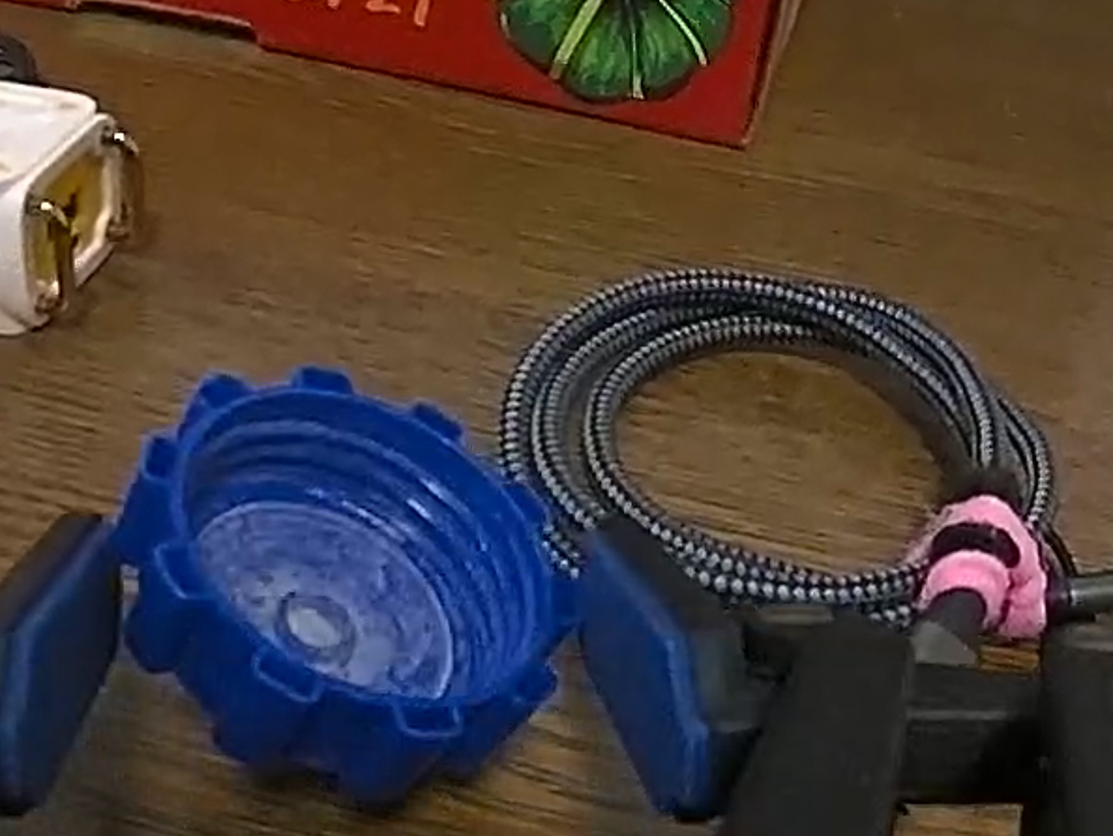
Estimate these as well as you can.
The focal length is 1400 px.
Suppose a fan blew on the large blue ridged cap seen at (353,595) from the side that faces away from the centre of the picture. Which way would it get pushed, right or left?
right
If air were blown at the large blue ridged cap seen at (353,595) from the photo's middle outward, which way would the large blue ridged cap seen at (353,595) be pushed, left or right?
left
